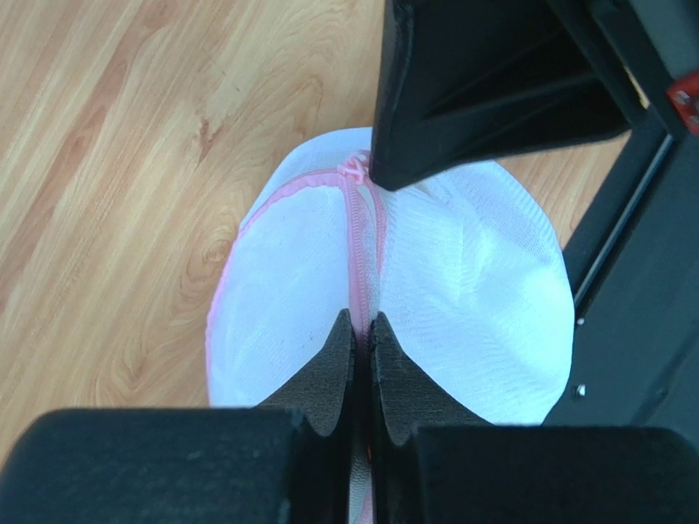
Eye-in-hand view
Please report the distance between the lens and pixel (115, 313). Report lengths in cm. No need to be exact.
27 cm
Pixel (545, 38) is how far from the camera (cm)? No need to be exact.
10 cm
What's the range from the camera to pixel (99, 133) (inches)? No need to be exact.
11 in
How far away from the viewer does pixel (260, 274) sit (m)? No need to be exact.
0.18 m
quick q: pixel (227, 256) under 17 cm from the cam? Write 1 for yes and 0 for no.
0
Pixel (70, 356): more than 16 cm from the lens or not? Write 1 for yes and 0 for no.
1
